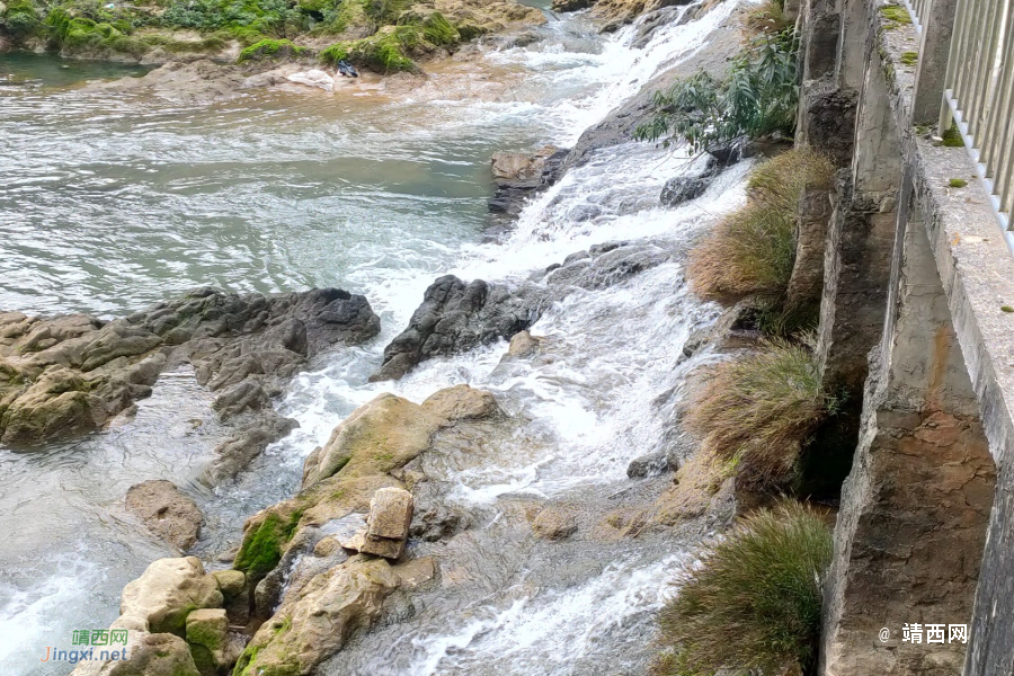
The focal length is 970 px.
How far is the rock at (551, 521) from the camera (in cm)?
723.8
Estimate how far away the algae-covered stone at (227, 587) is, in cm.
771.1
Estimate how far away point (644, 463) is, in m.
7.668
